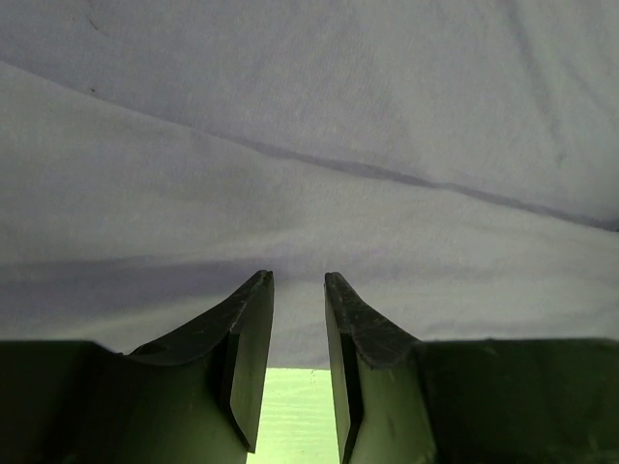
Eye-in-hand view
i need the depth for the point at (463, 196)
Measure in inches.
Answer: 8.4
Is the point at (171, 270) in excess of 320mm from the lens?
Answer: no
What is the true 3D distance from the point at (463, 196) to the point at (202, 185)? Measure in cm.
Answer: 14.3
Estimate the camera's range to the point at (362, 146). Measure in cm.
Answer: 18.3
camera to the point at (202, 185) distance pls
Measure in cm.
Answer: 16.1
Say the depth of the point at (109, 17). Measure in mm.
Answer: 133
